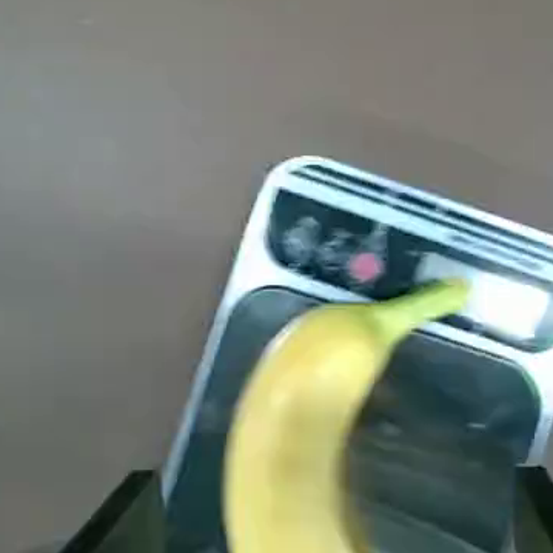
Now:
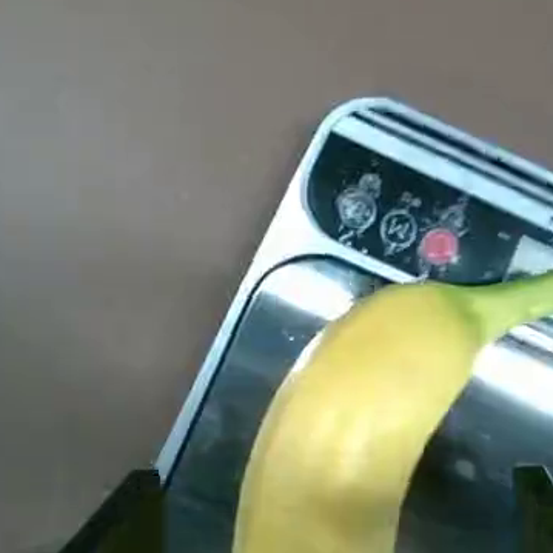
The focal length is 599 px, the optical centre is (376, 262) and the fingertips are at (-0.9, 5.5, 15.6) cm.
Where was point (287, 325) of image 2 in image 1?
[254, 334]
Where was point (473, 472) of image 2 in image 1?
[395, 429]
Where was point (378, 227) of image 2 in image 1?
[317, 256]
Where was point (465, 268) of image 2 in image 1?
[385, 280]
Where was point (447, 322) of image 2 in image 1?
[353, 333]
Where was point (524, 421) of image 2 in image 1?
[431, 390]
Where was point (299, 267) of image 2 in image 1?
[260, 294]
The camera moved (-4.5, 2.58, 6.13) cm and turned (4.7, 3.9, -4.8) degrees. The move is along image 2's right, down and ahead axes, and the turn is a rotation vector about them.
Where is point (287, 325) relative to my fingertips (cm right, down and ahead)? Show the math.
Same point in image 1: (254, 334)
Lens distortion: small
Corrected for the turn = (254, 334) rotated by (-4.7, -3.9, 4.8) degrees = (201, 373)
Disparity in x = 201 - 287 = -86 px
Pixels from centre = 201 - 376 = -175 px
Depth = (focal length × move right - pixels from centre × move ahead) / disparity = (599 × (-4.5) - (-175) × 6.13) / (-86) = (-2695.5 - (-1072.75)) / (-86) = -1622.75 / (-86) = 18.9 cm
Right of the camera = (x - centre x) × depth / focal length = (287 - 376) × 18.9 / 599 = -2.8 cm
Down from the camera = (y - centre y) × depth / focal length = (325 - 262) × 18.9 / 599 = 2.0 cm
Offset = (right, down, depth) - fingertips = (-2.8, 2.0, 18.9) - (-0.9, 5.5, 15.6) = (-1.9, -3.5, 3.3) cm
Is that point where the fingertips would close? no
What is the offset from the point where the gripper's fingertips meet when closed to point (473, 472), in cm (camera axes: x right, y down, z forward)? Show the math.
Same point in image 1: (395, 429)
Lens distortion: small
Corrected for the turn = (395, 429) rotated by (-4.7, -3.9, 4.8) degrees = (338, 483)
Disparity in x = 338 - 473 = -135 px
Pixels from centre = 338 - 376 = -38 px
Depth = (focal length × move right - pixels from centre × move ahead) / disparity = (599 × (-4.5) - (-38) × 6.13) / (-135) = (-2695.5 - (-232.94)) / (-135) = -2462.56 / (-135) = 18.2 cm
Right of the camera = (x - centre x) × depth / focal length = (473 - 376) × 18.2 / 599 = 2.9 cm
Down from the camera = (y - centre y) × depth / focal length = (472 - 262) × 18.2 / 599 = 6.4 cm
Offset = (right, down, depth) - fingertips = (2.9, 6.4, 18.2) - (-0.9, 5.5, 15.6) = (3.8, 0.9, 2.6) cm
Is that point where the fingertips would close? no
